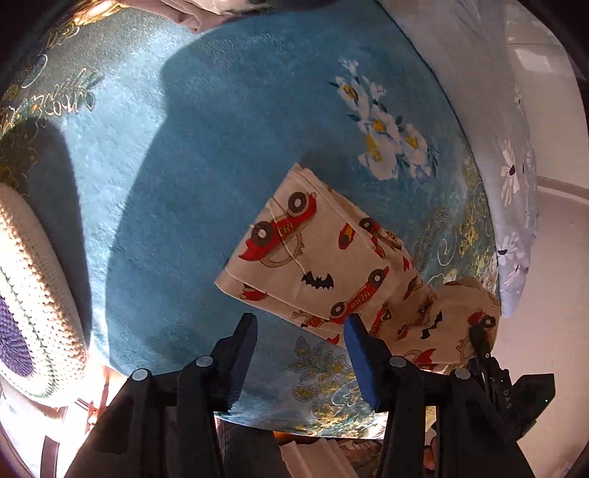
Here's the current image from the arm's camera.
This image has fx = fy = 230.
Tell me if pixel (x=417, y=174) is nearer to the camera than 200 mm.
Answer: no
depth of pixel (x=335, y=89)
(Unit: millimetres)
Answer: 230 mm
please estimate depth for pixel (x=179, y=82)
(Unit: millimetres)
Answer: 159 mm
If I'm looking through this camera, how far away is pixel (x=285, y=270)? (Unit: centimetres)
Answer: 24.0 cm
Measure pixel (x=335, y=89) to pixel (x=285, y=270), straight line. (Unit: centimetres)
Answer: 23.7 cm
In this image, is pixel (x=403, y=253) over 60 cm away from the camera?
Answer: no
